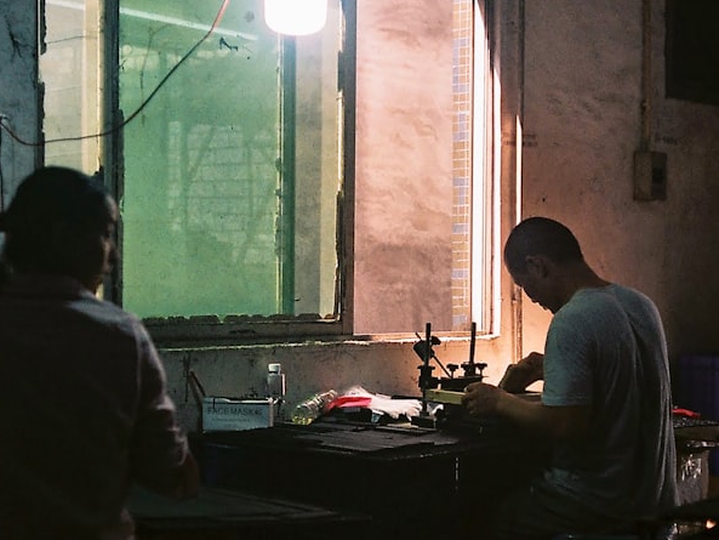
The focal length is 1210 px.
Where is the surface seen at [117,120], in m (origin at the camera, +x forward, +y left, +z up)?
(4.95, 0.99, 0.61)

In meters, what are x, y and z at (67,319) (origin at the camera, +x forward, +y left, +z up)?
(2.59, 0.63, -0.11)

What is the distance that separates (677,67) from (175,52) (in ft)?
12.8

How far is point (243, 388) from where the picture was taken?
5.22 m

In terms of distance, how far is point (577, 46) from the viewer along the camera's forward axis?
709cm

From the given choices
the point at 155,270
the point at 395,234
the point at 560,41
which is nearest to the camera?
the point at 155,270

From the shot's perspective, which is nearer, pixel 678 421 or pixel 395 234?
pixel 678 421

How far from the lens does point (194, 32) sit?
5336mm

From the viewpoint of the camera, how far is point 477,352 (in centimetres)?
643

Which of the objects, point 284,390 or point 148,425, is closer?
point 148,425

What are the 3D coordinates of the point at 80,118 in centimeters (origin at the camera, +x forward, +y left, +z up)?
(488, 113, 61)

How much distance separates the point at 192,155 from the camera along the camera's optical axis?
17.3 feet

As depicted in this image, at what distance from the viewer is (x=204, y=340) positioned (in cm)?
518

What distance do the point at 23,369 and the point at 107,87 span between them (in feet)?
8.53

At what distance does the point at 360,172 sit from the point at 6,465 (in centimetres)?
568

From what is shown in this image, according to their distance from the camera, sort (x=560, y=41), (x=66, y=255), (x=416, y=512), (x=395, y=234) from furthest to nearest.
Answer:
1. (x=395, y=234)
2. (x=560, y=41)
3. (x=416, y=512)
4. (x=66, y=255)

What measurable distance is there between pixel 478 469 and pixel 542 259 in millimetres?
813

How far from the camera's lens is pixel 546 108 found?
22.5 feet

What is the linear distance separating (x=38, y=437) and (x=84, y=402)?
12cm

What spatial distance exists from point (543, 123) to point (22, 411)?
15.7ft

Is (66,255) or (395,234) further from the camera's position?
(395,234)

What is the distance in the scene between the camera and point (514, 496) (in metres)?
4.34

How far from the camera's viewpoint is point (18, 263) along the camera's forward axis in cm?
265
